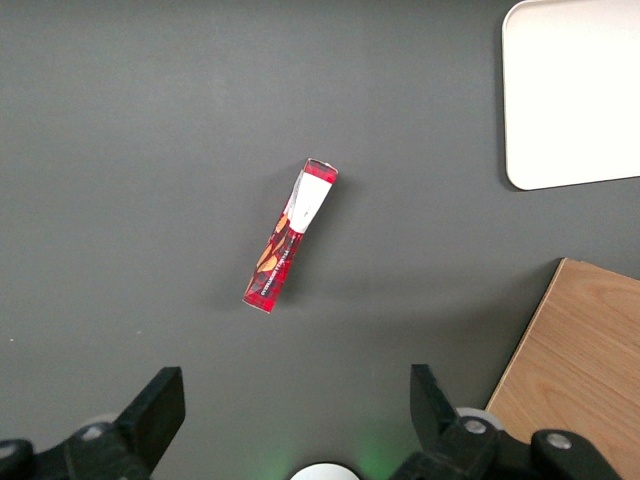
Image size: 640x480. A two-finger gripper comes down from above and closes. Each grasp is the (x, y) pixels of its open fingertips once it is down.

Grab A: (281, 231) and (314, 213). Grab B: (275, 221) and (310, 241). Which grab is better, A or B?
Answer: B

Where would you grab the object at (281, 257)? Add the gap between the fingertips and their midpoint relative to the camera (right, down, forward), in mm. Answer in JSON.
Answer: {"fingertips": [[275, 228], [307, 243]], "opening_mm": 47, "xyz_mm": [-41, -12, 513]}

